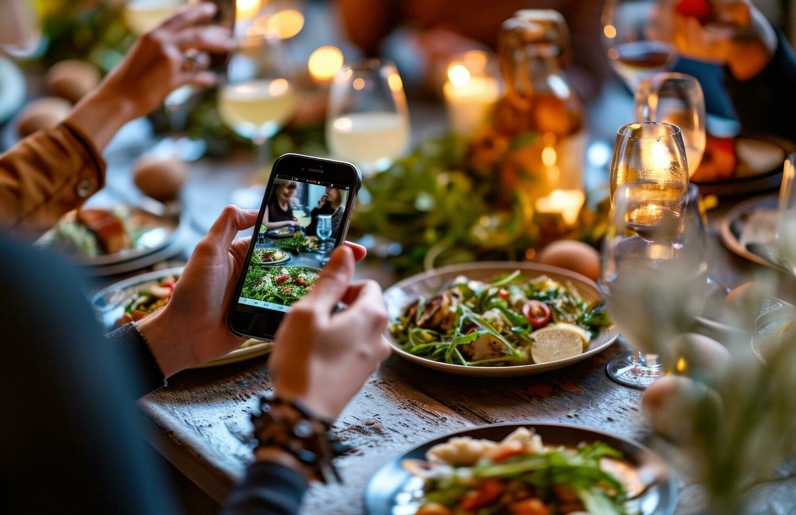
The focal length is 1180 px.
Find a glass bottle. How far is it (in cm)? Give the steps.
Position in the image: (539, 101)
Edges: (527, 9), (552, 188)
Apparent size = sqrt((552 - 527)**2 + (188 - 9)**2) = 181 px
Physical size ~ 21.9 cm
Distance = focal length * physical size / apparent size = 1180 * 21.9 / 181 = 142.8 cm
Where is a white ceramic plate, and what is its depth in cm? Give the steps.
Position in the image: (486, 275)
Edges: (384, 299), (615, 326)
Apparent size = sqrt((615 - 384)**2 + (326 - 299)**2) = 233 px
Physical size ~ 24.4 cm
Distance = focal length * physical size / apparent size = 1180 * 24.4 / 233 = 123.6 cm
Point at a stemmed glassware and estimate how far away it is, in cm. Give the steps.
Position in the image: (649, 248)
Edges: (644, 387), (654, 122)
Apparent size = sqrt((654 - 644)**2 + (387 - 122)**2) = 265 px
Physical size ~ 23.3 cm
Distance = focal length * physical size / apparent size = 1180 * 23.3 / 265 = 103.8 cm
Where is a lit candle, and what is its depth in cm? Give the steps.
Position in the image: (469, 99)
Edges: (466, 135), (469, 70)
Apparent size = sqrt((469 - 466)**2 + (135 - 70)**2) = 65 px
Physical size ~ 9.2 cm
Distance = focal length * physical size / apparent size = 1180 * 9.2 / 65 = 167.0 cm
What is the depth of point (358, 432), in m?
1.028
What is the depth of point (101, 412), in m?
0.843
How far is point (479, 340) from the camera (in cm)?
109.1
